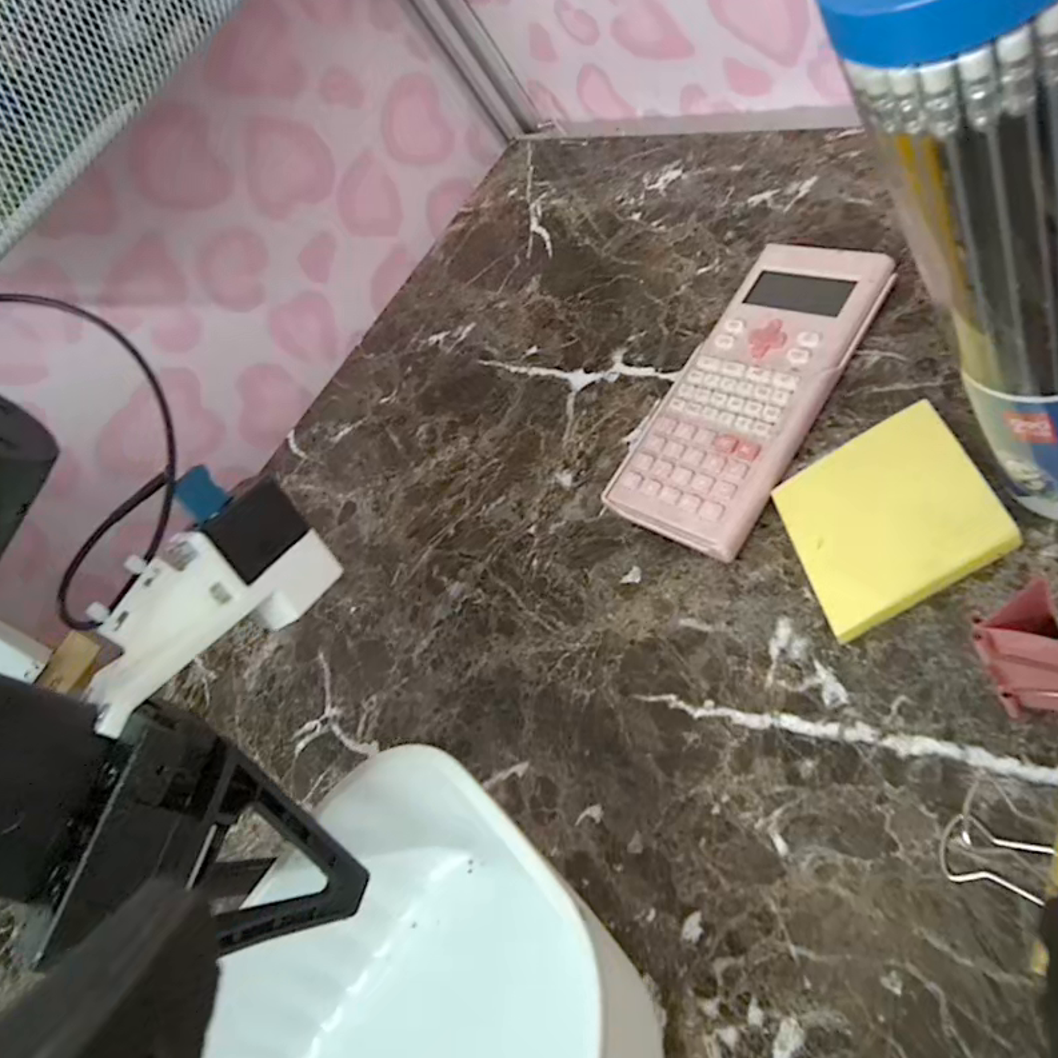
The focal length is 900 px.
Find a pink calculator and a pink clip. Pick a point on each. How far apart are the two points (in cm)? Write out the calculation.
Pink calculator: at (715, 448), depth ~ 41.8 cm
Pink clip: at (1017, 638), depth ~ 26.8 cm
Offset in the image plane ~ 8.8 cm
Depth offset = 41.8 - 26.8 = 15.0 cm
Total distance = sqrt(offset in the image plane**2 + depth offset**2) = sqrt(8.8**2 + 15.0**2) = 17.4 cm
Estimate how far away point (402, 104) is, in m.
0.75
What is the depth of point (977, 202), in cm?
23.6
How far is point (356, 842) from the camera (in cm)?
35.7
